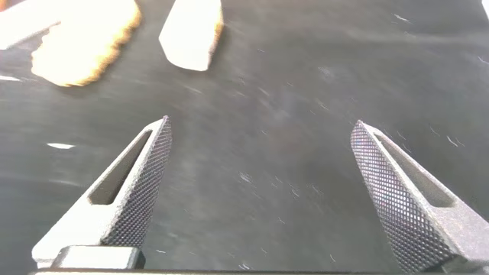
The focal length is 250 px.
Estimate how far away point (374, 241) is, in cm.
22.6
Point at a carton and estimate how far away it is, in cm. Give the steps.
Location: (192, 32)
Opposite edges: (165, 22), (219, 40)
Size in the image = sqrt((219 - 165)**2 + (40 - 22)**2) = 57 px
True size ~ 6.7 cm
Distance = focal length * true size / size in the image = 250 * 6.7 / 57 = 29.4 cm
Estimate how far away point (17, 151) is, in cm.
27.8
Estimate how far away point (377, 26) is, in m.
0.304
